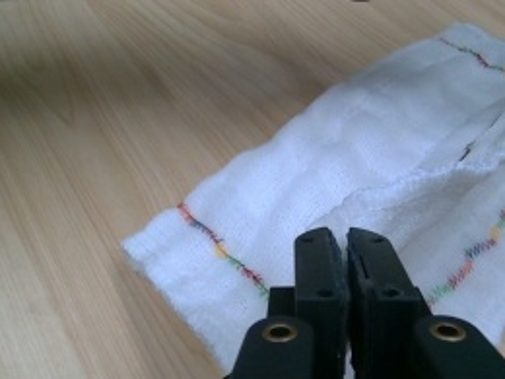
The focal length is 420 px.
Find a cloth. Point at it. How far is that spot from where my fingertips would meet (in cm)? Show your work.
Where the fingertips would meet: pixel (337, 257), depth: about 11.2 cm
Cloth: pixel (434, 154), depth: about 23.4 cm
Ahead = object depth - fingertip depth = 23.4 - 11.2 = 12.2 cm
Right of the fingertips: about 6.3 cm
Down from the fingertips: about -5.0 cm
Distance = sqrt(ahead^2 + right^2 + down^2) = sqrt(12.2^2 + 6.3^2 + (-5.0)^2) = 14.6 cm
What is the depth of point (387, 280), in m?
0.082
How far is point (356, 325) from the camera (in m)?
0.085
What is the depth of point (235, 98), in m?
0.244
